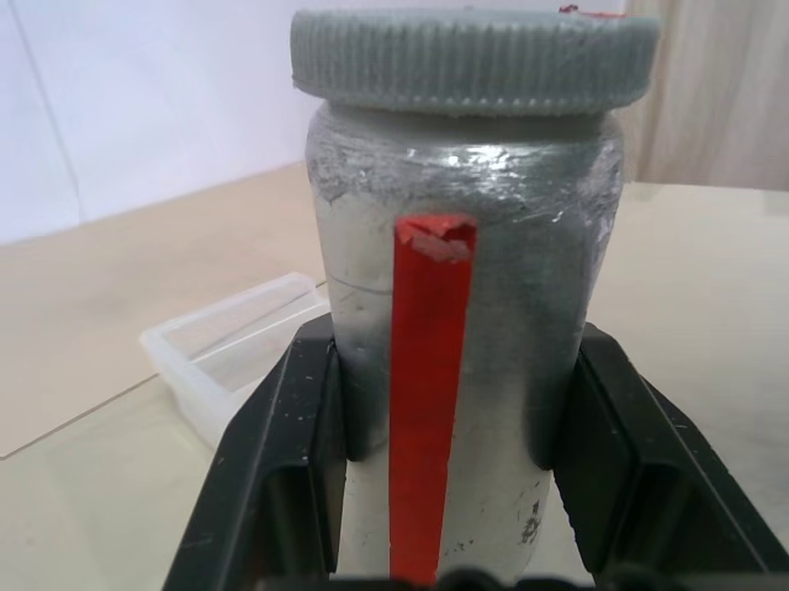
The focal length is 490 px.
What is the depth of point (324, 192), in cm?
6.5
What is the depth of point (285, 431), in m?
0.062
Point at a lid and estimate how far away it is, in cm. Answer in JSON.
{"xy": [600, 73], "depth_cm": 5.5}
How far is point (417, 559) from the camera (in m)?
0.081
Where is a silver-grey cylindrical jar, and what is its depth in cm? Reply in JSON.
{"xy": [450, 116], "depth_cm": 5.7}
